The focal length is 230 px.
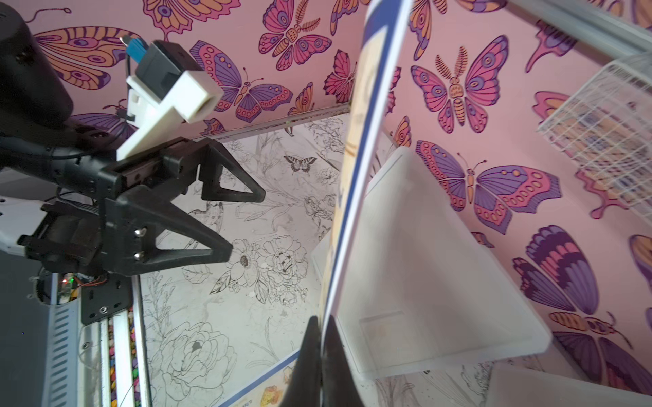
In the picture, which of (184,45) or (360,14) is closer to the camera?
(184,45)

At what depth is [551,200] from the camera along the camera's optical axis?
445 mm

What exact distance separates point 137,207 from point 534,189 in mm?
637

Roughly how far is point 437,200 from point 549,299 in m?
0.478

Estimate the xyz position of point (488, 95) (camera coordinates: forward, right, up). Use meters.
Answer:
(0.490, 0.360, 0.208)

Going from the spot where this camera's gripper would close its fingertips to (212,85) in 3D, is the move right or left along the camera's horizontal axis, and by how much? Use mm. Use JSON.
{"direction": "left", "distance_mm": 84}

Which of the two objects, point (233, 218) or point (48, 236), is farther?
point (233, 218)

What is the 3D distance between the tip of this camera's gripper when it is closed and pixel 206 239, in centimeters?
11.9

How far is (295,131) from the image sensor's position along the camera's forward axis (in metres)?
0.703

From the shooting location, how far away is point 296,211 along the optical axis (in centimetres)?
56.2

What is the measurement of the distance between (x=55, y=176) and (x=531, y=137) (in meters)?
0.679

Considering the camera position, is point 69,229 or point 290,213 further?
point 290,213

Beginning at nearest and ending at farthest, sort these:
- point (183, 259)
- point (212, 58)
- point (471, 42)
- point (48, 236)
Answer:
point (183, 259) < point (48, 236) < point (471, 42) < point (212, 58)

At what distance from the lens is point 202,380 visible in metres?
0.376

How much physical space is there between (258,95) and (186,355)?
61.8cm

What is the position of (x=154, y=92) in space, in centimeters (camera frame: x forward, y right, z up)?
(16.9, -12.2, 7.4)

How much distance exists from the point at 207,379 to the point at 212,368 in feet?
0.050

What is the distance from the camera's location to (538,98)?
1.374ft

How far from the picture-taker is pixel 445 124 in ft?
1.955

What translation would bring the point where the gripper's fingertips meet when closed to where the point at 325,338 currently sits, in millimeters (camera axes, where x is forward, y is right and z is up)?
(-17, 1, 6)

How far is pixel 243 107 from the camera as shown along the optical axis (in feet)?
2.273

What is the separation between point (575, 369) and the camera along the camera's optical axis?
461mm

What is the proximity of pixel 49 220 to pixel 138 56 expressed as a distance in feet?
1.038

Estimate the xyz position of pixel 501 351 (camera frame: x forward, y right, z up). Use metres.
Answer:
(0.221, 0.176, -0.138)

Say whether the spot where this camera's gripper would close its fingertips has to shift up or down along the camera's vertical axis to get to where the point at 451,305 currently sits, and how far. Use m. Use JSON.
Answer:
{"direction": "down", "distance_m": 0.060}

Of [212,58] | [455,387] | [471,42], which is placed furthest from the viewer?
[212,58]

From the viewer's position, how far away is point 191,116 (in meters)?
0.171
